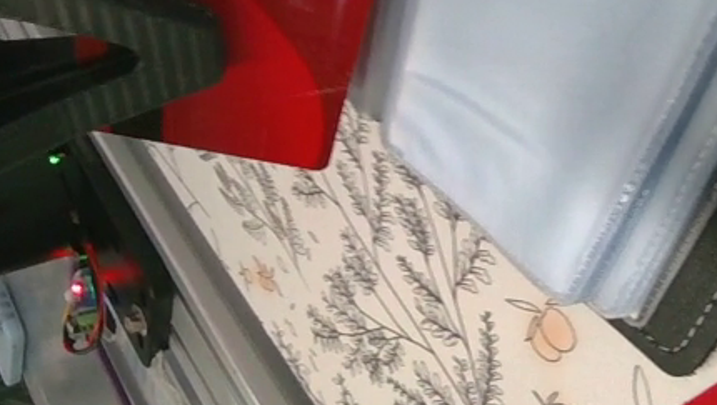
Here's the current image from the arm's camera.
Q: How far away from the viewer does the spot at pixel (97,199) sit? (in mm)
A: 357 mm
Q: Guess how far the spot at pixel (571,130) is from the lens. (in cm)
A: 11.2 cm
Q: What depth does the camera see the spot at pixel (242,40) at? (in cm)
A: 14.1 cm
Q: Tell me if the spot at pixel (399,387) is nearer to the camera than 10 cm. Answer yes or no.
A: no
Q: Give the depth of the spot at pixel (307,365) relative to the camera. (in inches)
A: 9.7 in
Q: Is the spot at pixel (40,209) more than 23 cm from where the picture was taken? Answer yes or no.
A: yes
